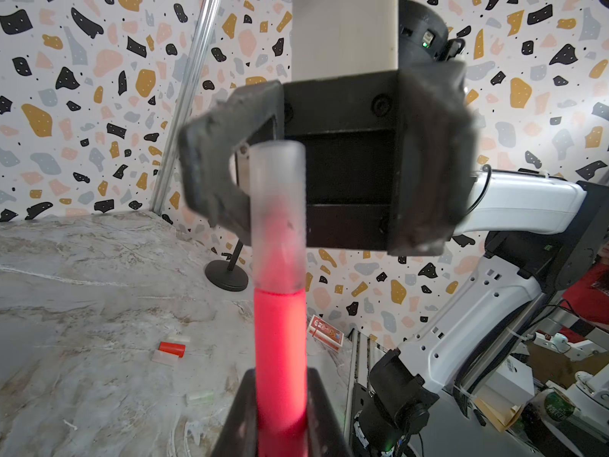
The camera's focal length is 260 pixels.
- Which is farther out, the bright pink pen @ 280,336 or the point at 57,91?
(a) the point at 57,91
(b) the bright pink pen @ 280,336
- (a)
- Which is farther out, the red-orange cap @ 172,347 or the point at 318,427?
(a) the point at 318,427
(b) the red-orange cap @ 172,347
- (b)
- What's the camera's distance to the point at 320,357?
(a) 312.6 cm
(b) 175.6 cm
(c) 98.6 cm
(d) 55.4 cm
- (d)
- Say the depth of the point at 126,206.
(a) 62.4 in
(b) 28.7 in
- (b)
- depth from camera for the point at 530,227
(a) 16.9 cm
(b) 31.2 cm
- (b)
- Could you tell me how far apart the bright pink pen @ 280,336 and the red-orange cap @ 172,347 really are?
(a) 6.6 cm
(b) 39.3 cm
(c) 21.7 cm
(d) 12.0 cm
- (b)
